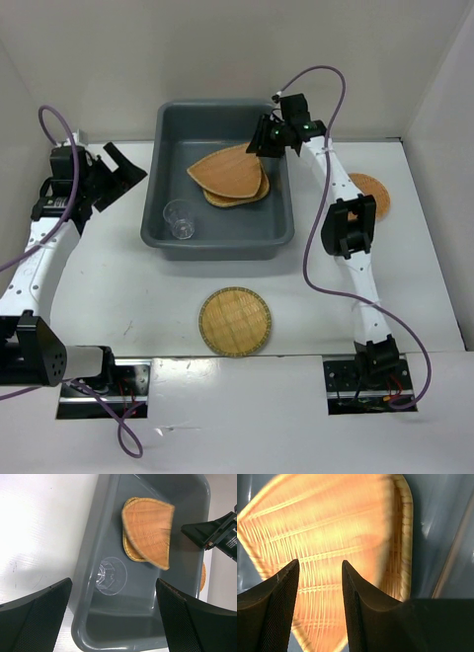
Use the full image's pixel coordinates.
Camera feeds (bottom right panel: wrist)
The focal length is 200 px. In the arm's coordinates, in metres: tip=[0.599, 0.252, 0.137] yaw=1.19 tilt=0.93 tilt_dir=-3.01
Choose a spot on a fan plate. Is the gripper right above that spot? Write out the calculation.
Fan plate: pixel (318, 519)
Going straight down, the gripper lands at: (361, 550)
Gap right in the image: about -0.053 m
Gap up in the image: about 0.032 m
Image right, in the arm's axes = (cos(yaw), sin(yaw)) = (cos(1.19), sin(1.19)) = (0.372, 0.928)
Image up, in the arm's axes = (-sin(yaw), cos(yaw)) = (-0.928, 0.372)
Move = gap right * image right + gap up * image up = -0.053 * (0.372, 0.928) + 0.032 * (-0.928, 0.372) = (-0.049, -0.037) m
New position = tip + move = (0.599, 0.252) + (-0.049, -0.037) = (0.550, 0.215) m
Length of the move = sqrt((-0.049)^2 + (-0.037)^2) = 0.061 m
Lined up (within 0.02 m)? 0.061 >= 0.02, so no
